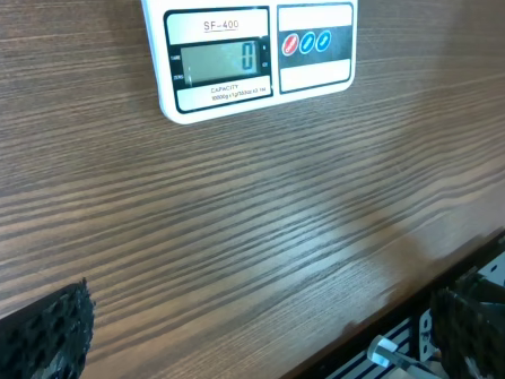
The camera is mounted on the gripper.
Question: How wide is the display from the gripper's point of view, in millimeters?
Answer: 19 millimetres

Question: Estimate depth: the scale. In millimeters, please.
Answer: 219 millimetres

